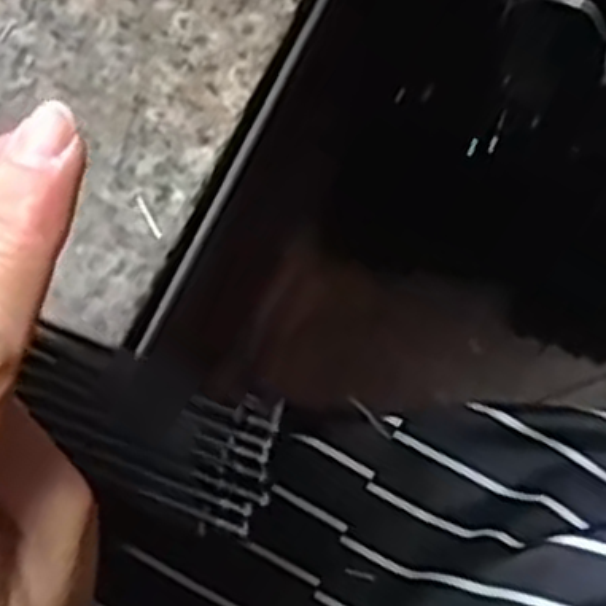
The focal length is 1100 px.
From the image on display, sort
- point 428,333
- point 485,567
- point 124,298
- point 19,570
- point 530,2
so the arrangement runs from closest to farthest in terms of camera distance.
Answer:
point 19,570
point 124,298
point 485,567
point 530,2
point 428,333

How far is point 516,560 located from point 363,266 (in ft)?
2.299

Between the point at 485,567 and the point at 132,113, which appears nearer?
the point at 132,113

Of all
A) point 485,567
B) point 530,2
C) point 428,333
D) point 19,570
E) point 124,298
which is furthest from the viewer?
point 428,333

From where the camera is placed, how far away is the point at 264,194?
1.054 m

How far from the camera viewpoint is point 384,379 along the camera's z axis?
1107 mm

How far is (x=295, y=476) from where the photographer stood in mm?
459

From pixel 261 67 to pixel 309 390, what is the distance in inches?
31.74

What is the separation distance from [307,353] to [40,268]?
3.038 ft

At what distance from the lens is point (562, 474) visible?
0.455m

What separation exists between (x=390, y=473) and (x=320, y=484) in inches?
1.15

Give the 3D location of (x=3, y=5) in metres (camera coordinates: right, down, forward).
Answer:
(-0.088, -0.087, 0.311)

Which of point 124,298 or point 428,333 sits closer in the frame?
point 124,298

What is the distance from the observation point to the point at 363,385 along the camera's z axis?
110.8 cm

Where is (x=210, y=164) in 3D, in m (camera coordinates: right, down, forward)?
(-0.026, -0.039, 0.306)

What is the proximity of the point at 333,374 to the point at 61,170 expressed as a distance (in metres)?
0.934

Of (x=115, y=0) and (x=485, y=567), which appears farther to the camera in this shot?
(x=485, y=567)

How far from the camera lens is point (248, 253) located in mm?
1068

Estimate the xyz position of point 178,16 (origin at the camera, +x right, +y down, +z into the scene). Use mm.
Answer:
(-36, -84, 316)

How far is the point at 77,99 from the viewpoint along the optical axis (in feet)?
1.007

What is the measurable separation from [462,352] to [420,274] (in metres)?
0.088

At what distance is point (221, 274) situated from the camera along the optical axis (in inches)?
42.18

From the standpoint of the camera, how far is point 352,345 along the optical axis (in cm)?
109.9
